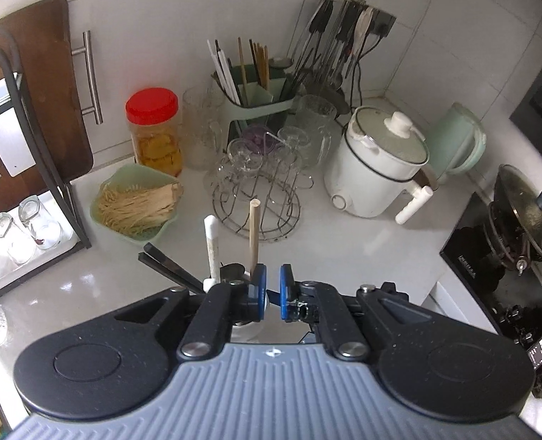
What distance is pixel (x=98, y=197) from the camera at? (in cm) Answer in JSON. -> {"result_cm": 36.4}
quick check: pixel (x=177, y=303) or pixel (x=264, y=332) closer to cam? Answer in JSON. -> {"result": "pixel (x=177, y=303)"}
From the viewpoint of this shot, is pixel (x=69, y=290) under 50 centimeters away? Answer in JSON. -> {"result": true}
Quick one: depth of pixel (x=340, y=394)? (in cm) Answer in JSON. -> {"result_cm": 4.5}
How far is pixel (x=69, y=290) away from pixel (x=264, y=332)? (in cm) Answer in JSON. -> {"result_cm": 32.1}
